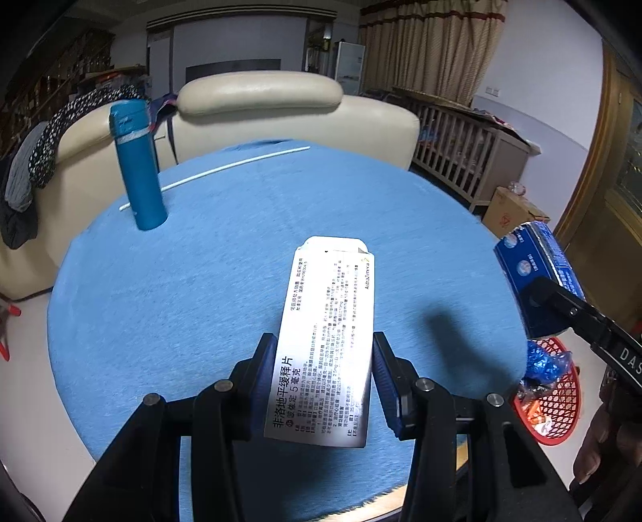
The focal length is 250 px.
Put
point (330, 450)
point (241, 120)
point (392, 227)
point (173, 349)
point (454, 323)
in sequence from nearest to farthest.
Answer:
point (330, 450), point (173, 349), point (454, 323), point (392, 227), point (241, 120)

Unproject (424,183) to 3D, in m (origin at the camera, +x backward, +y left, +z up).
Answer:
(-0.597, -0.283, 0.250)

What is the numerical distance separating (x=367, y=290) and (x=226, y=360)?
16.0cm

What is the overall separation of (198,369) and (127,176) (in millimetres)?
312

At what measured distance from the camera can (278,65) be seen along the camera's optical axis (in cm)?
313.0

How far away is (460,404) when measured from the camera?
0.226 ft

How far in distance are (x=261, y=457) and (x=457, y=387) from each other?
199 millimetres

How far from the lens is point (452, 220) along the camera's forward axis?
0.46 meters

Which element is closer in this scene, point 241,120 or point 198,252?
point 198,252

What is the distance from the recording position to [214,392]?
7.1 cm

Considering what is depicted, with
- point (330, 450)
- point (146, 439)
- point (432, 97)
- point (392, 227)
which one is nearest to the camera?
point (146, 439)

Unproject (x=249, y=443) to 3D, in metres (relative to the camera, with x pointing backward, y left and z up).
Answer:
(-0.161, 0.057, -0.136)

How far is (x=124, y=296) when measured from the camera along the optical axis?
24.4cm

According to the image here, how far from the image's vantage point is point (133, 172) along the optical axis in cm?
27.2

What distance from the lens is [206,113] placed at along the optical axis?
0.55m

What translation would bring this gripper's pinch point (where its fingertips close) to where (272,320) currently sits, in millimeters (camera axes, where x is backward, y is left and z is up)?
(-122, 50, -12)

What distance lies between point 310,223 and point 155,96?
14.936ft

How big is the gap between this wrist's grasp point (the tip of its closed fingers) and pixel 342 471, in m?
0.12

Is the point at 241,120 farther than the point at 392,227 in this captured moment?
Yes

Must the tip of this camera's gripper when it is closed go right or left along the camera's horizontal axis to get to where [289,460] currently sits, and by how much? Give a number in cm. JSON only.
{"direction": "left", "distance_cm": 2.4}

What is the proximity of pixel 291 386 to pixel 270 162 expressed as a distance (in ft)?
1.96

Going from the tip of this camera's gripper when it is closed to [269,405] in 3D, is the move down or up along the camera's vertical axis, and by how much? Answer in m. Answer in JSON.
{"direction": "down", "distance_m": 0.023}

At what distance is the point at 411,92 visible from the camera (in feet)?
5.73

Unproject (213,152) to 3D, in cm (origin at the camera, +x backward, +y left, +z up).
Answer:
(-62.9, 32.3, 37.2)

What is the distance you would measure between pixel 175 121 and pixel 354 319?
2.605ft

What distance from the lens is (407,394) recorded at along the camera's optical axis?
0.07 m

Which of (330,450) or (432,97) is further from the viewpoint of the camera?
(432,97)
